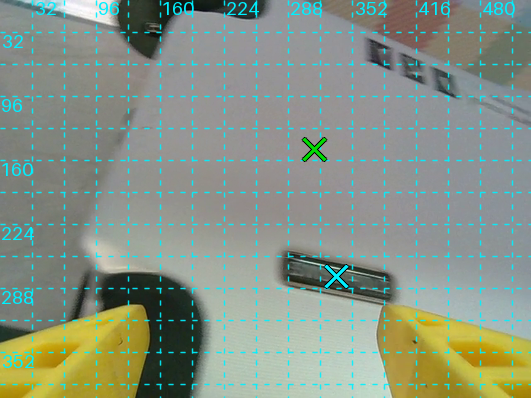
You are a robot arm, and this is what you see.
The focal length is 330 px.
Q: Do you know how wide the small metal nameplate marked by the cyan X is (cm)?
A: 1.4 centimeters.
